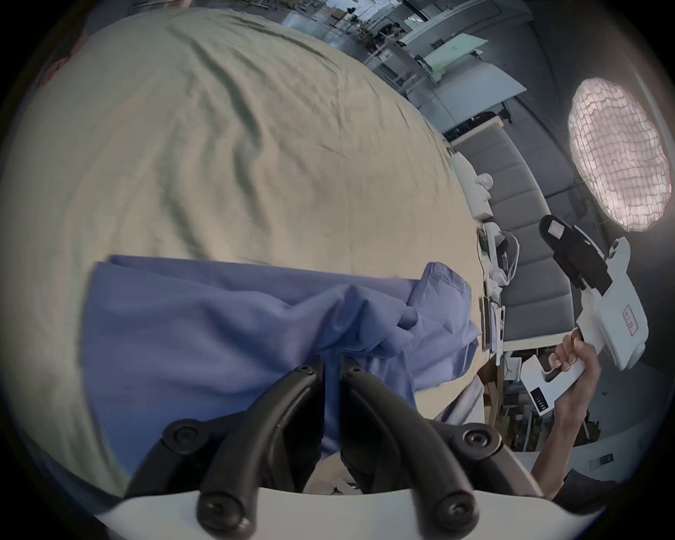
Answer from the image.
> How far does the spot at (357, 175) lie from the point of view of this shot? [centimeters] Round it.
24 centimeters
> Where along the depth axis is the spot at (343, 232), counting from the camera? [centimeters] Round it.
20 centimeters
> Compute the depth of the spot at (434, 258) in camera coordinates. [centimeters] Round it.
32 centimeters
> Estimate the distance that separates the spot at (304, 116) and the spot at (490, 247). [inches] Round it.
29 inches
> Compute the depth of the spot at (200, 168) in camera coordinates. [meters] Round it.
0.12 meters
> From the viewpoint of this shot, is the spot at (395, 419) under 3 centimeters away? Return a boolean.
false
